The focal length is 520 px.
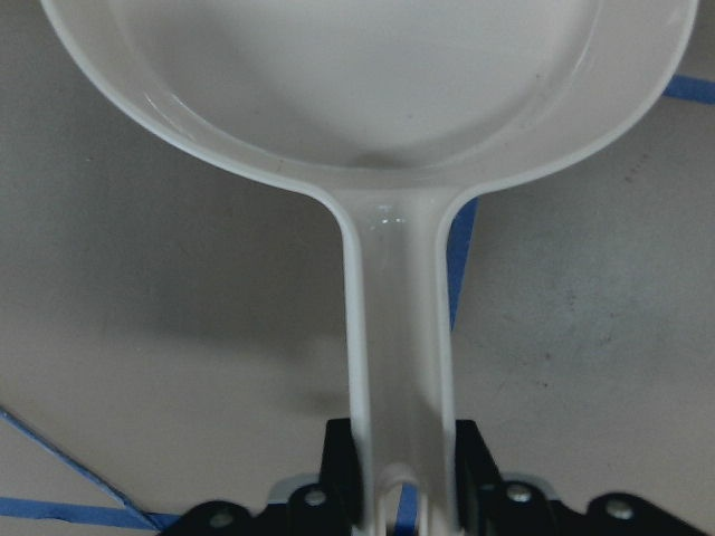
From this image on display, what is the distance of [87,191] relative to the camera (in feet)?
0.725

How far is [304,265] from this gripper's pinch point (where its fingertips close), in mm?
101

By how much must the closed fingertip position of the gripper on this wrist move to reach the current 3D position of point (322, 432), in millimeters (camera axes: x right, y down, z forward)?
(-31, 20, 86)

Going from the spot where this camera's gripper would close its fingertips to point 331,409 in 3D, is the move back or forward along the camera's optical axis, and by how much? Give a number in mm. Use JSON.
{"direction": "forward", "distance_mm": 84}

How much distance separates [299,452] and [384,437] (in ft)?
0.389

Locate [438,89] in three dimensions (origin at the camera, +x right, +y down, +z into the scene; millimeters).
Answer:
(30, -69, 199)

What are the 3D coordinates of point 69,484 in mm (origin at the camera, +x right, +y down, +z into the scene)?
(-136, 101, 242)

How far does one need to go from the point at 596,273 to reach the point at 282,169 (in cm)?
15.6

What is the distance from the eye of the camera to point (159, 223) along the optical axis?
225mm

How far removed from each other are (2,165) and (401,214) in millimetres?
177

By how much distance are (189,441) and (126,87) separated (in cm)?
16.0

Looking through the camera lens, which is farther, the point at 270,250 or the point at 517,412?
the point at 517,412

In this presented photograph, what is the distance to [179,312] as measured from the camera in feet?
0.762

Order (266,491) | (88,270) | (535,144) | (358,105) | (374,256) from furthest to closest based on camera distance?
(266,491), (88,270), (358,105), (535,144), (374,256)

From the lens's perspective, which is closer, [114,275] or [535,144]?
[535,144]

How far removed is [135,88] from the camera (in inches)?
6.56

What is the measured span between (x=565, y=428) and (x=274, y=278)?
159mm

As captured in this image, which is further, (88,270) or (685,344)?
(685,344)

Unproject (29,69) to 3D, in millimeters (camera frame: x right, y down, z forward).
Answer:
(-136, -82, 211)

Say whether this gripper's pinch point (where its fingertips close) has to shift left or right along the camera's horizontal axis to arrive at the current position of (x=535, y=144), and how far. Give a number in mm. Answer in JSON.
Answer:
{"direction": "right", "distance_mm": 47}

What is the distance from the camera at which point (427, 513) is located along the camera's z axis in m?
0.139

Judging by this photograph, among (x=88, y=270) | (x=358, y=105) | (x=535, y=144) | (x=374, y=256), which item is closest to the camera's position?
(x=374, y=256)

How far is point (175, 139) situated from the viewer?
0.509ft

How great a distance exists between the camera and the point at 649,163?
23.5 centimetres

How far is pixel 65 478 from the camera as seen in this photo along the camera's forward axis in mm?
242

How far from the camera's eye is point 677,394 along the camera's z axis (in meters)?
0.256
